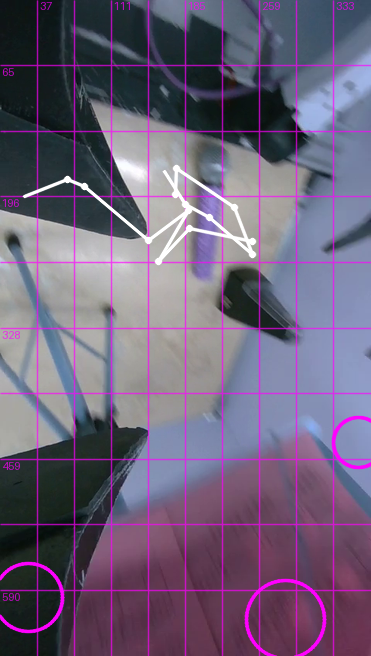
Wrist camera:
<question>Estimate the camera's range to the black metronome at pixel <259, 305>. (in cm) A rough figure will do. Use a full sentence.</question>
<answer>The distance from the camera to the black metronome at pixel <259, 305> is 68 cm.</answer>
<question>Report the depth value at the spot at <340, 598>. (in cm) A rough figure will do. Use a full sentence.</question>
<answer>From where the picture was taken, the spot at <340, 598> is about 23 cm away.</answer>
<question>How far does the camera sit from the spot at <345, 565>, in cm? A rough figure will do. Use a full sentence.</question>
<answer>The spot at <345, 565> is at a depth of 25 cm.</answer>
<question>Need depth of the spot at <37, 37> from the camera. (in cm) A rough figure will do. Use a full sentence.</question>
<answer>The z-distance from the camera to the spot at <37, 37> is 5 cm.</answer>
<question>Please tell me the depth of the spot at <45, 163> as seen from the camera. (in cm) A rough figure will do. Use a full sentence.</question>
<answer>The depth of the spot at <45, 163> is 8 cm.</answer>
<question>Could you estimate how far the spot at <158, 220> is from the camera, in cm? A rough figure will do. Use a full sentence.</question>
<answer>From where the picture was taken, the spot at <158, 220> is about 59 cm away.</answer>
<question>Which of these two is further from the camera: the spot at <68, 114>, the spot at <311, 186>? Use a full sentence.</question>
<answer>Between the spot at <68, 114> and the spot at <311, 186>, the object deeper in the scene is the spot at <311, 186>.</answer>
